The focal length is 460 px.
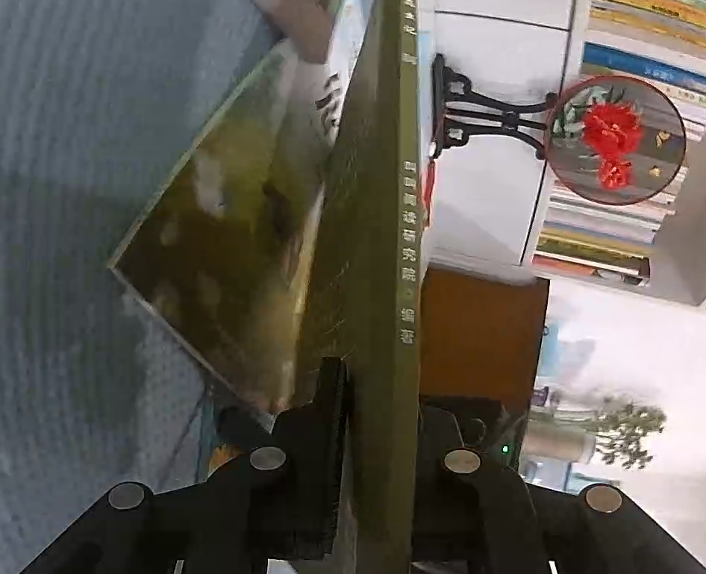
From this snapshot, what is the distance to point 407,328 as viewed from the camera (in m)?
0.082

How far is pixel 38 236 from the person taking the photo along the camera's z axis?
9.9cm

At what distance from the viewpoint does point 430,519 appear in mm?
74

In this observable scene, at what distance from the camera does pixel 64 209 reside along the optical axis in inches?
4.16

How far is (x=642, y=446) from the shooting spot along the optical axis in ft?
3.756

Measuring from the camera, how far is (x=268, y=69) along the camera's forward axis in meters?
0.179

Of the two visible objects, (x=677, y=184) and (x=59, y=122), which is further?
(x=677, y=184)

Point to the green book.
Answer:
(378,278)

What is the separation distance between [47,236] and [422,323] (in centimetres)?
77.6

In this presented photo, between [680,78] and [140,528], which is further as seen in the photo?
[680,78]

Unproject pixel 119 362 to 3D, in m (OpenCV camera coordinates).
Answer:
(-0.078, 0.026, 0.140)

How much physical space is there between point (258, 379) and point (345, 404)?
131 millimetres

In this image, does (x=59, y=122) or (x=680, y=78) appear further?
(x=680, y=78)

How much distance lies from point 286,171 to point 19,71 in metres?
0.143

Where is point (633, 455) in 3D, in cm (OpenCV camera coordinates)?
(87.0, 54.6, 117.7)

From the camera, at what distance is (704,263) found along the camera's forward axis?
69.3cm

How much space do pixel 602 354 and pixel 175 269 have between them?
3.393ft

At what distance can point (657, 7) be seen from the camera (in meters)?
0.394
